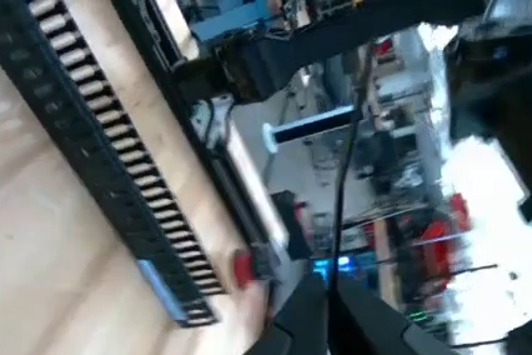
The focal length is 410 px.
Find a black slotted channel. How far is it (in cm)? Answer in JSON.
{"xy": [28, 31], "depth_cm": 29.4}
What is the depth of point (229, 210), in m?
0.641
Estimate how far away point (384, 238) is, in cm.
433.5
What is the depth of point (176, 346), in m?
0.441
